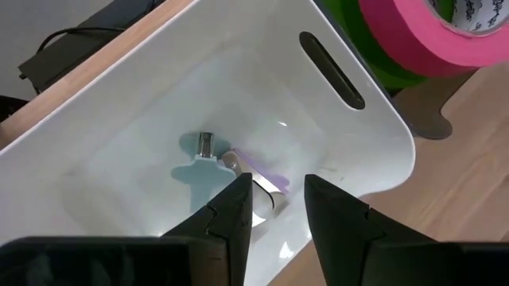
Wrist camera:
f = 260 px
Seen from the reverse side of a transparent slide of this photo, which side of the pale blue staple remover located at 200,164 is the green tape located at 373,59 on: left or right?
left
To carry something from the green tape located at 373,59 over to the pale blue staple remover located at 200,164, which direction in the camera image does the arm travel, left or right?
left
